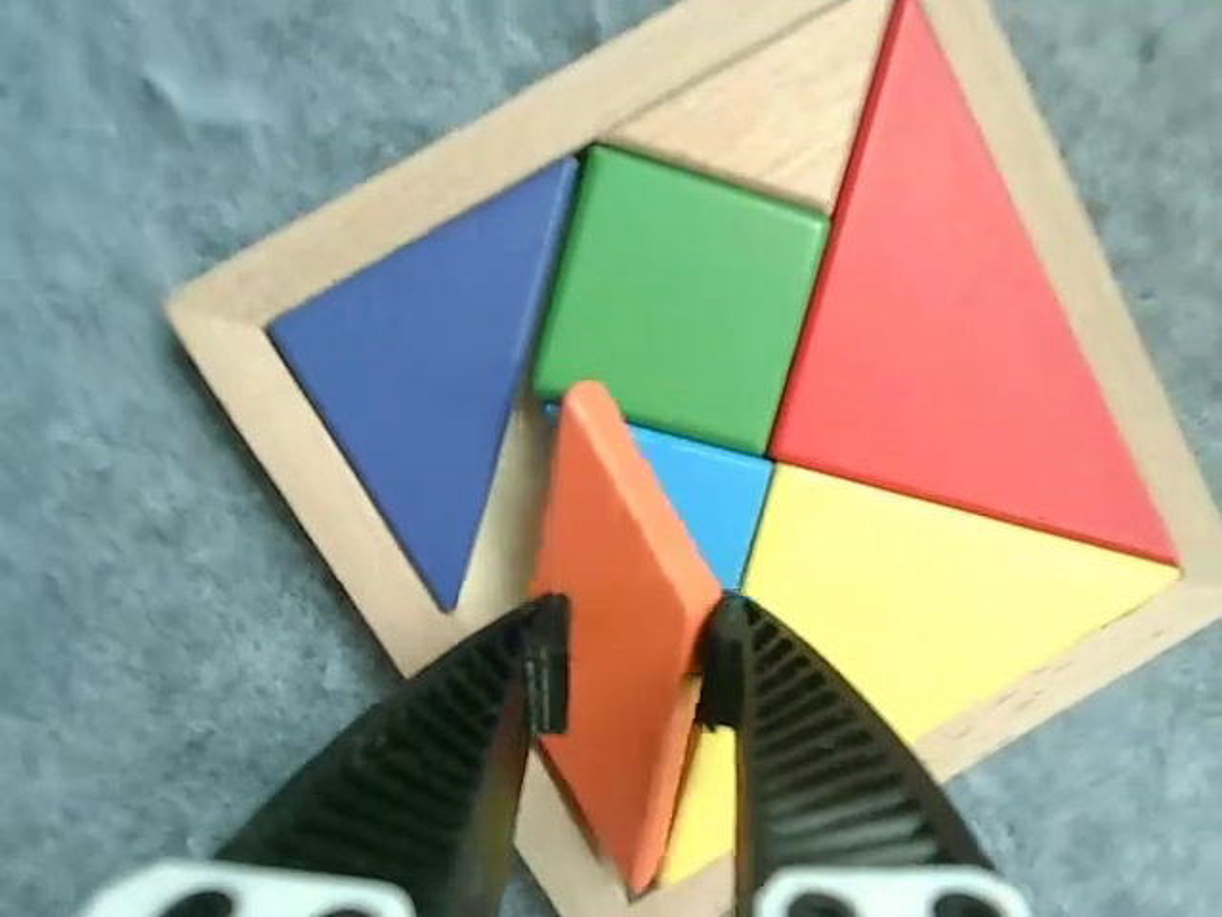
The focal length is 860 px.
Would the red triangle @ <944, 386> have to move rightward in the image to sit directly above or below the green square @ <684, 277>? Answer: no
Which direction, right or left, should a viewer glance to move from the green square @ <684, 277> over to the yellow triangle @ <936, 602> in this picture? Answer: right
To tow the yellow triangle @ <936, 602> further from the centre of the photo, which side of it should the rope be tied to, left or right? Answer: right
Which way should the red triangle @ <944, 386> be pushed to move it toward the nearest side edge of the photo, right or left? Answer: right
